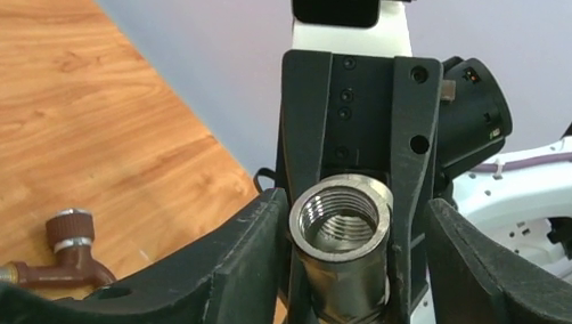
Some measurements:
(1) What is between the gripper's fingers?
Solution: A threaded metal pipe fitting
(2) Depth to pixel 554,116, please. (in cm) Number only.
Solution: 71.9
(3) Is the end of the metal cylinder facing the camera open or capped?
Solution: Open
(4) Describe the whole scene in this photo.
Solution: A black gripper has a silvery, internally threaded metal cylinder between its fingers, in front of black and white robot parts. On the left is a wood-grain surface with a brown pipe piece on it. The background is a plain pale grey, and part of a white machine shows at the right.
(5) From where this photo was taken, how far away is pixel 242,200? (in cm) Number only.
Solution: 76.1
